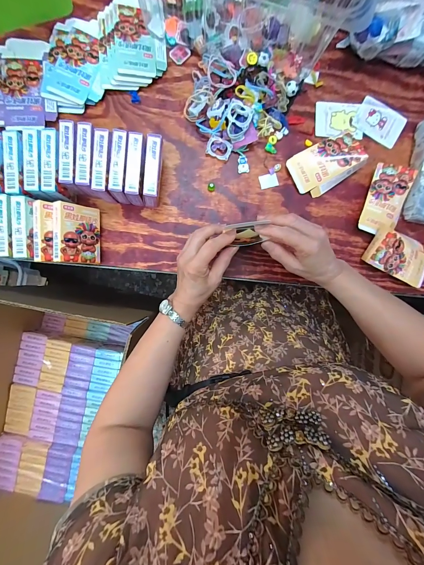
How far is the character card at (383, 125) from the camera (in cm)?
46.9
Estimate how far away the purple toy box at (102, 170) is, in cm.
41.2
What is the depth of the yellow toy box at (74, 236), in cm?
41.2
